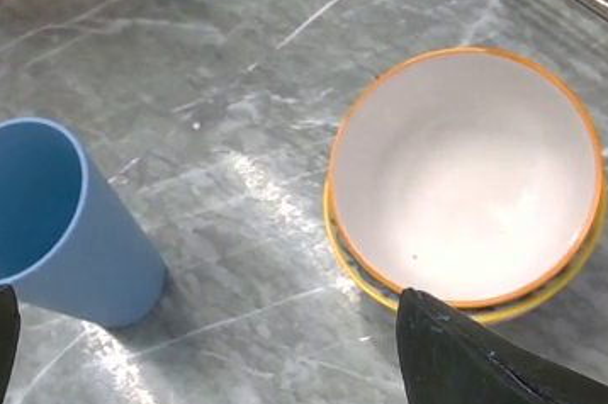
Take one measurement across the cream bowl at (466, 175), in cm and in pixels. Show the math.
Physical span ~ 11.4 cm
Edges: (328, 164), (606, 201)
Span in pixels = sqrt((606 - 328)**2 + (201 - 164)**2) = 280 px
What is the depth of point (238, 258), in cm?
40.7
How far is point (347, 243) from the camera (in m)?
0.300
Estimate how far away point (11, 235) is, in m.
0.368
